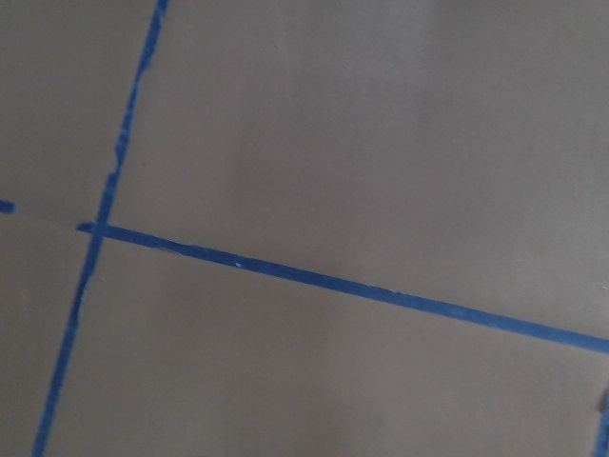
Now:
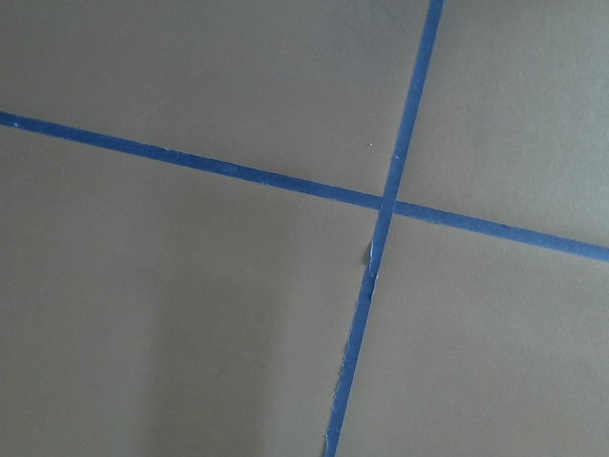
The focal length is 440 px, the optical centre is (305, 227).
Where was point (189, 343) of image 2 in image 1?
out of view
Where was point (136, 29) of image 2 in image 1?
[360, 171]
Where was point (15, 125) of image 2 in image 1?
[238, 265]
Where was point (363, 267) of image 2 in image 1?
[600, 414]
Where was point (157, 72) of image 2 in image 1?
[382, 214]
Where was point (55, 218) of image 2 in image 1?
[278, 360]
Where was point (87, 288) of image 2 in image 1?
[310, 433]
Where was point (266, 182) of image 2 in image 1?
[497, 326]
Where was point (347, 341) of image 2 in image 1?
out of view
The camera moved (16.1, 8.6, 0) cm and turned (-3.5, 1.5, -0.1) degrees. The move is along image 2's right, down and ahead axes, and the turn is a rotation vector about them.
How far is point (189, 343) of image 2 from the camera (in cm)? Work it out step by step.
Match in image 1: out of view, so can't triangulate
Depth by eye ≈ 33.3 cm
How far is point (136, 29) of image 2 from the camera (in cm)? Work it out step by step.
Match in image 1: (360, 171)
Lens distortion: small
Corrected for the turn = (360, 171) rotated by (3.5, -1.5, 0.1) degrees = (349, 144)
Disparity in x = 349 - 136 = 213 px
Pixels from centre = 349 - 305 = 44 px
Depth = (focal length * move right - pixels from centre * move ahead) / disparity = (440 * 16.1 - 44 * 0) / 213 = (7084 - 0) / 213 = 7084 / 213 = 33.3 cm
